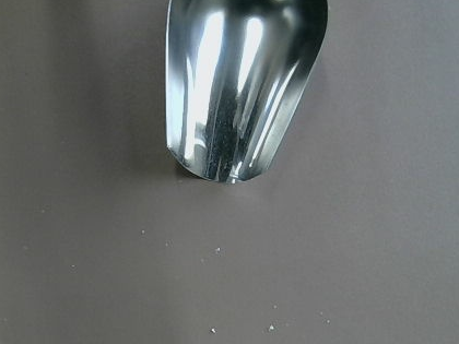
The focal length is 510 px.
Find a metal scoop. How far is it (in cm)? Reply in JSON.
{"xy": [245, 36], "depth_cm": 31.8}
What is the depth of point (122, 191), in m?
0.35
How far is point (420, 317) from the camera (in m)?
0.33
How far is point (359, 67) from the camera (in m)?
0.34
